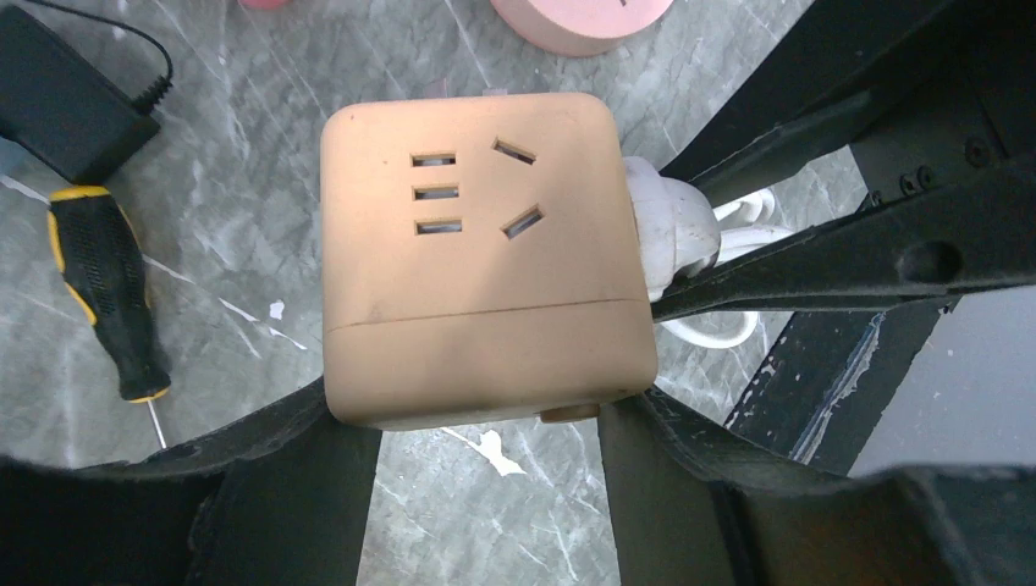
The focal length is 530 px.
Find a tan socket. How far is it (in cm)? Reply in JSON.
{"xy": [486, 310], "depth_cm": 8.8}
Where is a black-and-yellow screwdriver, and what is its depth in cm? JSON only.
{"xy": [98, 256], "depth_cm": 18.8}
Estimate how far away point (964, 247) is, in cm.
8.6
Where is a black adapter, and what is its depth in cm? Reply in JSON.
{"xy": [70, 116], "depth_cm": 17.9}
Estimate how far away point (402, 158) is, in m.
0.093
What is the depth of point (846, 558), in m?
0.043
